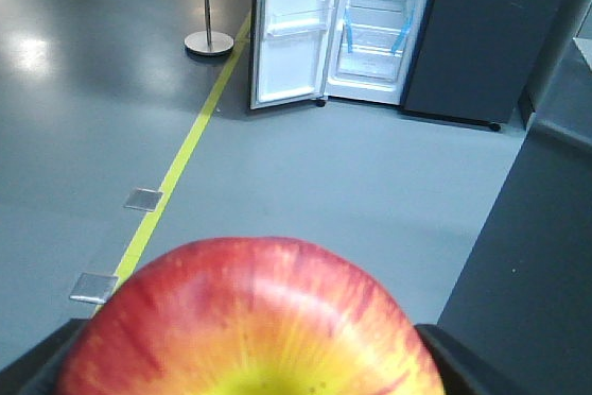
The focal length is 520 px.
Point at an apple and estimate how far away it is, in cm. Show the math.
Pixel: (248, 374)
Edge pixels: (62, 368), (436, 368)
Size in pixels = 436 - 62 = 374 px
Actual size ~ 6.6 cm
Distance from the camera = focal length * actual size / size in pixels = 520 * 6.6 / 374 = 9.2 cm
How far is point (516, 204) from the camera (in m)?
1.050
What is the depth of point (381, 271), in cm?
173.9
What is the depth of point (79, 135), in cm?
225.6
